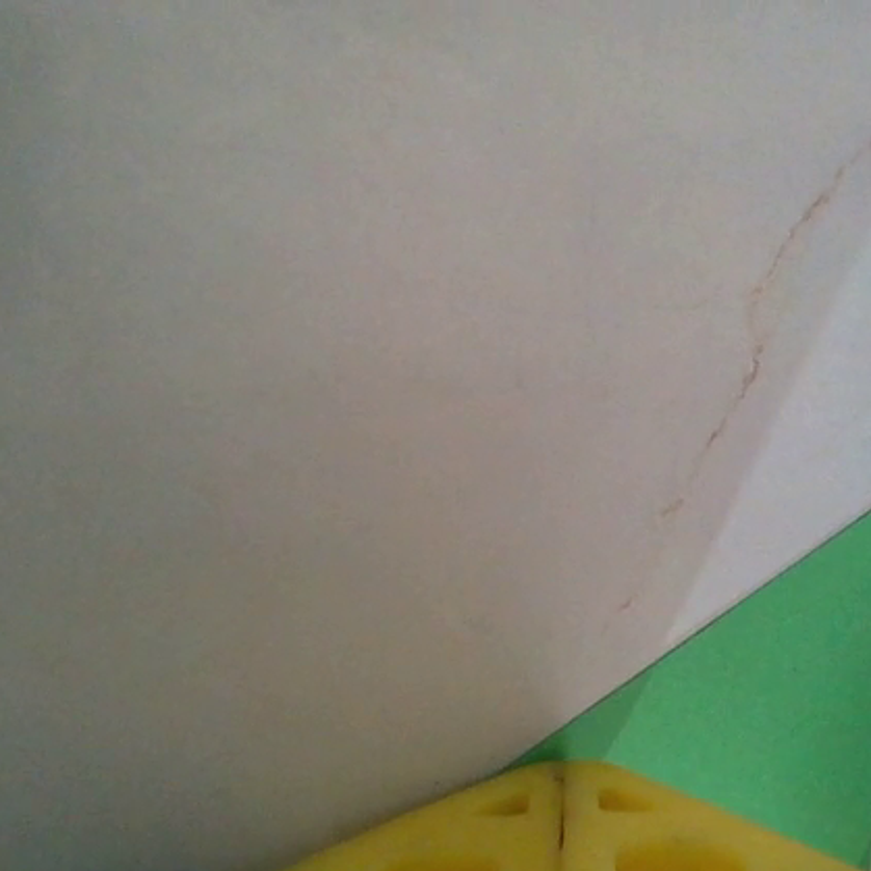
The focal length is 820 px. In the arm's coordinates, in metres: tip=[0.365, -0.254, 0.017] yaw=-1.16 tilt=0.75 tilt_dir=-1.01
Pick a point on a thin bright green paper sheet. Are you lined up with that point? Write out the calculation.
Thin bright green paper sheet: at (761, 716)
Spot straight below the gripper: (557, 798)
Gap right in the image ~ 0.041 m
Gap up in the image ~ -0.008 m (as if seen from straight overhead; perspective puts the point's pixel above the landing spot)
Image right, in the arm's axes = (cos(yaw), sin(yaw)) = (cos(-1.16), sin(-1.16)) = (0.399, -0.917)
Image up, in the arm's axes = (-sin(yaw), cos(yaw)) = (0.917, 0.399)
Move = gap right * image right + gap up * image up = 0.041 * (0.399, -0.917) + (-0.008) * (0.917, 0.399) = (0.009, -0.041) m
New position = tip + move = (0.365, -0.254) + (0.009, -0.041) = (0.374, -0.295) m
Distance to move = sqrt(0.009**2 + (-0.041)**2) = 0.042 m
Lined up (within 0.02 m)? 0.042 >= 0.02, so no
